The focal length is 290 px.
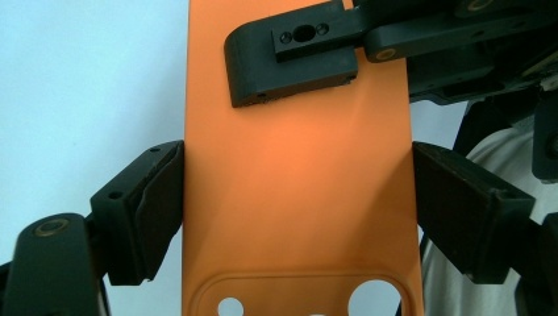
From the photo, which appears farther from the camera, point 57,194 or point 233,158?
point 57,194

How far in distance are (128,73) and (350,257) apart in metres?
0.206

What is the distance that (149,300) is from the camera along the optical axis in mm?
192

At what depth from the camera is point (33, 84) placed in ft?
0.662

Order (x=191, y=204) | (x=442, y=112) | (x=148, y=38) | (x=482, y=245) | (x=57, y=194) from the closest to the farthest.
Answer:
(x=482, y=245) < (x=191, y=204) < (x=57, y=194) < (x=148, y=38) < (x=442, y=112)

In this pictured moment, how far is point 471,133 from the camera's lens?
31.1 centimetres

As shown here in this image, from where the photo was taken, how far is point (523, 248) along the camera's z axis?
0.061m

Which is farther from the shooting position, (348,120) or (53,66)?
(53,66)

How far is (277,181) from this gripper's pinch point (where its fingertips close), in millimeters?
31

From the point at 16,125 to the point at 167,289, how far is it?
0.154 m

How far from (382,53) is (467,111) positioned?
12.30 inches

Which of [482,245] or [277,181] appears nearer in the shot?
[482,245]

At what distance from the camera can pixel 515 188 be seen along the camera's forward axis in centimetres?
6.3

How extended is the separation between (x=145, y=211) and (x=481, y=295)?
262mm

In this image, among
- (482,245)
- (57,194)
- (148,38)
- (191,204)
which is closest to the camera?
(482,245)

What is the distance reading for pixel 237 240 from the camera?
82 mm

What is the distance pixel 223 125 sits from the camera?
0.283 feet

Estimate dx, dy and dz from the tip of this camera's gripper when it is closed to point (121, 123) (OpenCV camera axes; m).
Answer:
(-0.123, -0.033, 0.092)

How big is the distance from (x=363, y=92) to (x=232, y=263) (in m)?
0.064

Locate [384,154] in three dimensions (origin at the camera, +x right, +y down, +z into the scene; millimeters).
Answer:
(32, -1, 86)

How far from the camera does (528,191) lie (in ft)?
0.748

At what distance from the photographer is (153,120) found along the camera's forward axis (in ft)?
0.683

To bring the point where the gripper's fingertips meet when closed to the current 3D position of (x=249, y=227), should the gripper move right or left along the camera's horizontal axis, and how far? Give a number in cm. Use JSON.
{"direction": "left", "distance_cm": 1.8}

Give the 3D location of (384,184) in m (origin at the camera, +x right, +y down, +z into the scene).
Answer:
(0.031, 0.008, 0.085)

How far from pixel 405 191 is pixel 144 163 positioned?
0.244ft

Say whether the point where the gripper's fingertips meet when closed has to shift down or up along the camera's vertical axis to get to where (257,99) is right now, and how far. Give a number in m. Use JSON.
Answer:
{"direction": "up", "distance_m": 0.025}

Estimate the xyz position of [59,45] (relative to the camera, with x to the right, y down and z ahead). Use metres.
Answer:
(-0.161, -0.083, 0.207)
